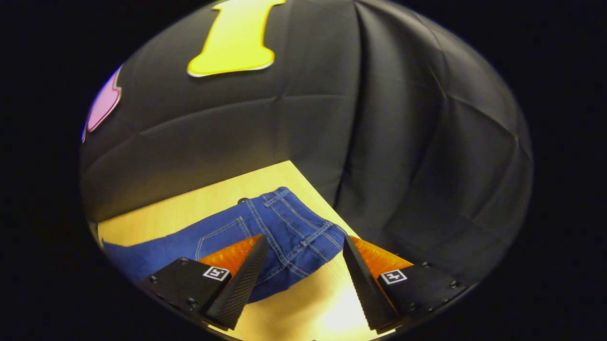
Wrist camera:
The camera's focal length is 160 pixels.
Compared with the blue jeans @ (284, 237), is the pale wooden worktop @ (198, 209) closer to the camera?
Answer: nope
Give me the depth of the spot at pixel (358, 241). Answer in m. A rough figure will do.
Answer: 0.11
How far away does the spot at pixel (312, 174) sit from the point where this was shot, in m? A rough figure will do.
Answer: 0.53
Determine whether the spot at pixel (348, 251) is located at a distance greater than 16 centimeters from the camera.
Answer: nope
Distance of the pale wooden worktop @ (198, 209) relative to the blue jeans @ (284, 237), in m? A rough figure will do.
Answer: 0.23
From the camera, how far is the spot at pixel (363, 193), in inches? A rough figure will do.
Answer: 23
